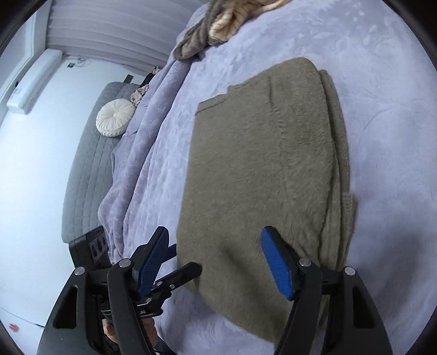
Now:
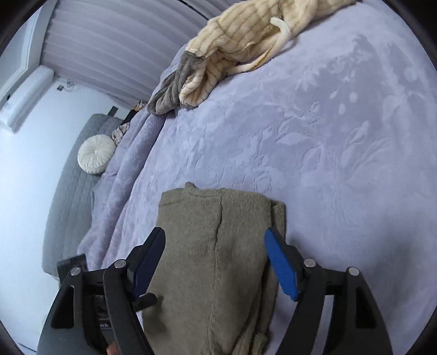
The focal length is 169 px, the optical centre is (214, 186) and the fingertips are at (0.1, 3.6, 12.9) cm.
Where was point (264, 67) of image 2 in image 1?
[287, 4]
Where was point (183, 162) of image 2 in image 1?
[221, 77]
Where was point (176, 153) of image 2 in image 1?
[211, 76]
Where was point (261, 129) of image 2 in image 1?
[296, 33]
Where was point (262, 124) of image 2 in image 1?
[295, 30]
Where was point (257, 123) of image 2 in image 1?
[291, 31]
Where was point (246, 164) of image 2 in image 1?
[287, 55]
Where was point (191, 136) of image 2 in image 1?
[226, 58]
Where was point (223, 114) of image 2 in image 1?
[259, 31]
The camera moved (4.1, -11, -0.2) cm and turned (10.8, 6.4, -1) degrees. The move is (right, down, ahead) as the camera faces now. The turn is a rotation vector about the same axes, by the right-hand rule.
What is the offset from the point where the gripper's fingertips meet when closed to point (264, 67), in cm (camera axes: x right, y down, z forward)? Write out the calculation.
Match in image 1: (287, 4)
Lens distortion: too large to triangulate
Estimated depth: about 22.2 cm
Right of the camera: about 8.5 cm
Down from the camera: about -20.3 cm
From the fingertips = (right, down, depth) - fingertips = (8.5, -20.3, 22.2) - (0.1, 3.6, 12.9) = (8.4, -23.9, 9.3) cm
Would the fingertips close on that exact spot? no
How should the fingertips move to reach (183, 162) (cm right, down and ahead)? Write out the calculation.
Match in image 1: (221, 77)
Lens distortion: too large to triangulate
Estimated depth: about 31.3 cm
Right of the camera: about -5.7 cm
Down from the camera: about -4.7 cm
From the fingertips = (right, down, depth) - fingertips = (-5.7, -4.7, 31.3) - (0.1, 3.6, 12.9) = (-5.8, -8.3, 18.4) cm
Would the fingertips close on that exact spot? no
